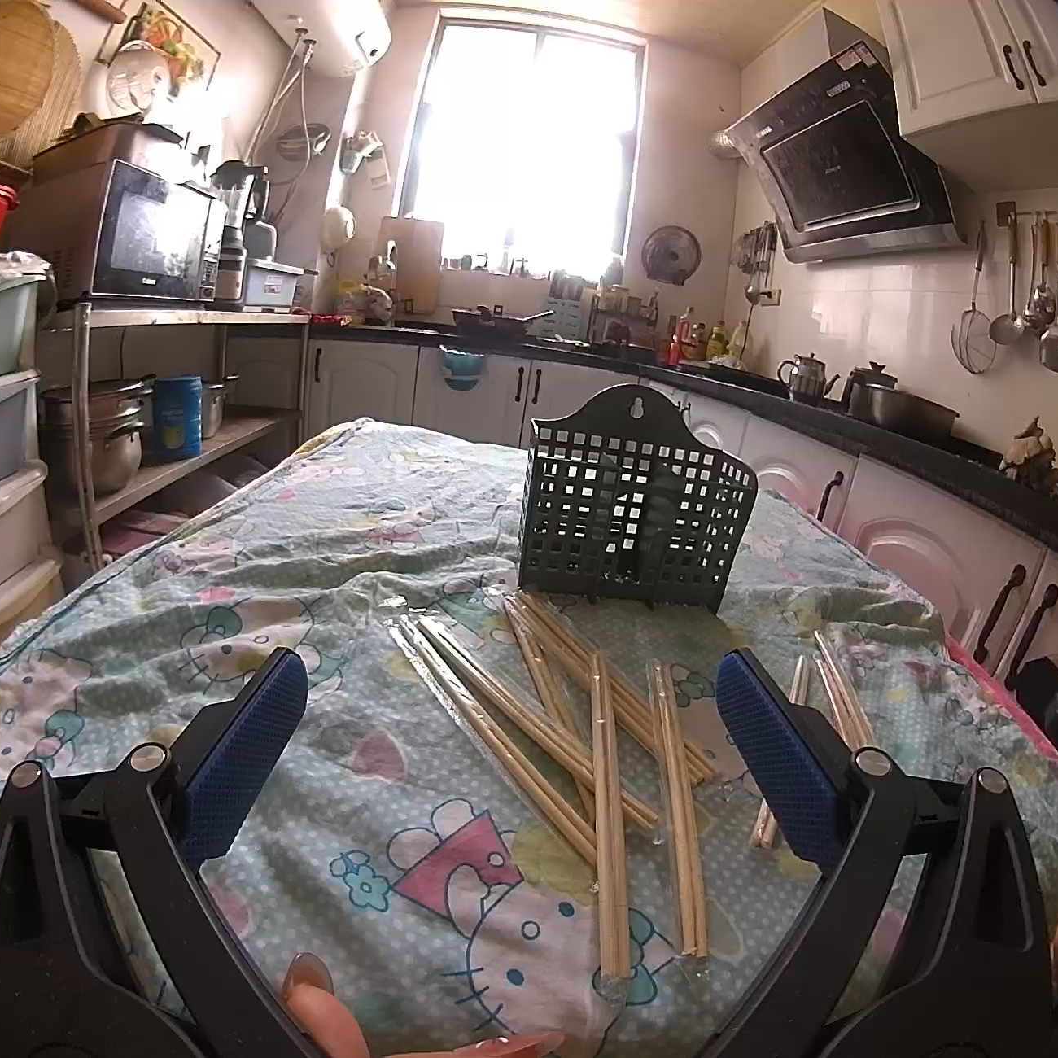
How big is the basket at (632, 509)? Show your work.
True span ~ 17.5 cm
Edge pixels: (629, 598), (651, 389)
Span in pixels = sqrt((651 - 629)**2 + (598 - 389)**2) = 210 px
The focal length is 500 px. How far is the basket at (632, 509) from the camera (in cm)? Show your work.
Depth = focal length * true span / span in pixels = 500 * 17.5 / 210 = 41.7 cm
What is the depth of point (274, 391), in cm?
172.7
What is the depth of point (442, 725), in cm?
23.6
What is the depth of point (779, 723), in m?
0.079
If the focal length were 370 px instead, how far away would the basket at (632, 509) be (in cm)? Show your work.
Depth = focal length * true span / span in pixels = 370 * 17.5 / 210 = 30.8 cm
